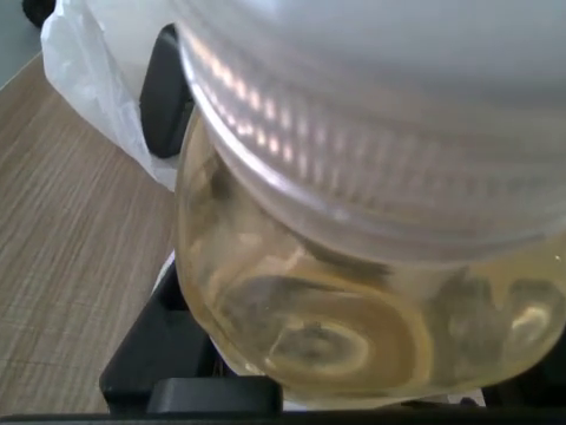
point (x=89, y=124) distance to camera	319 millimeters.
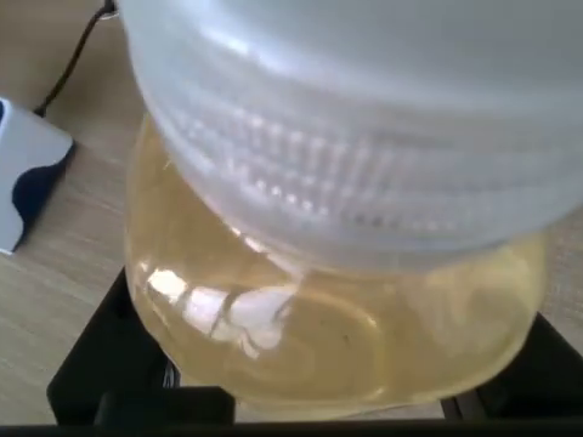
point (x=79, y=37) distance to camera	407 millimeters.
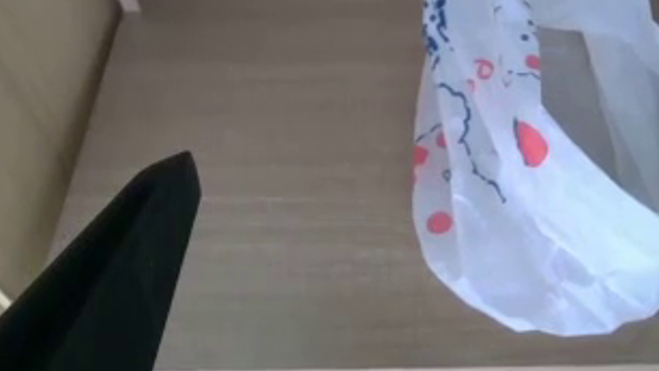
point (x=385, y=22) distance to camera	638 millimeters.
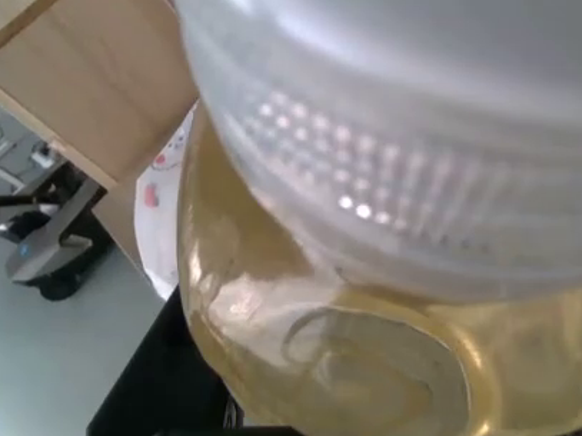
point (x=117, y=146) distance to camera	849 millimeters.
